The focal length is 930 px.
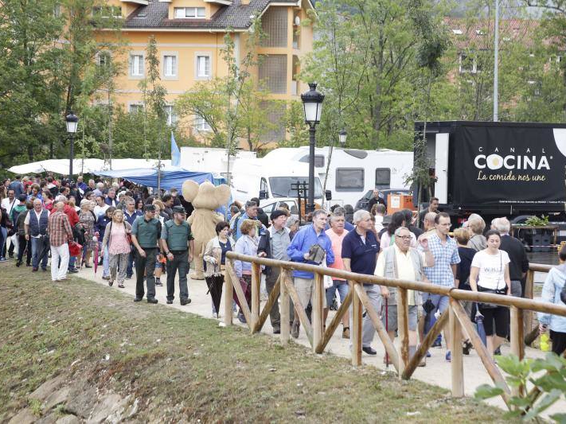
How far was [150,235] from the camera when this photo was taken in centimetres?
1556

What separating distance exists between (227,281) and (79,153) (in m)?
37.0

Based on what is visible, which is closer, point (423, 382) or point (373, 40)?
point (423, 382)

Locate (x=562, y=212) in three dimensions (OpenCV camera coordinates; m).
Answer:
(7.62, 0.00, 25.21)

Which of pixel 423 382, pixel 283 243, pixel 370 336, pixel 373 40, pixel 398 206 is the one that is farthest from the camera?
pixel 373 40

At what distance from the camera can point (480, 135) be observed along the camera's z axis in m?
24.1

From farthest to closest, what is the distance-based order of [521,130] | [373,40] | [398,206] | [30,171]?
[30,171], [373,40], [398,206], [521,130]

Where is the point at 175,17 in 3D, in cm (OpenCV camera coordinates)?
(-699, -1269, 6032)

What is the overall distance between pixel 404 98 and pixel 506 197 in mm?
16276

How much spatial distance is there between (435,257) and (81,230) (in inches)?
435

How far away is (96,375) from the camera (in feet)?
40.2

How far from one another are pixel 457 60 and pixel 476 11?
245cm

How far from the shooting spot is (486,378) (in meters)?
8.41

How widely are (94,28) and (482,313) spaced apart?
4768 cm

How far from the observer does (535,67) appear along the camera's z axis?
4216cm

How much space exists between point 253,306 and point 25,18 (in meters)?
39.2

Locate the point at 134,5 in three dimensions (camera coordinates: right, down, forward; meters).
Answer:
(-9.91, -13.85, 62.05)

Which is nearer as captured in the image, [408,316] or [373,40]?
[408,316]

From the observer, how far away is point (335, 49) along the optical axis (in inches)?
1139

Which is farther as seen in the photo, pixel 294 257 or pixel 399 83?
pixel 399 83

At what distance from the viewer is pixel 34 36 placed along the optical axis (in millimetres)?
48218

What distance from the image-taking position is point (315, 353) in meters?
10.5

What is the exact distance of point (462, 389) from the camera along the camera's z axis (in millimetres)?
8204
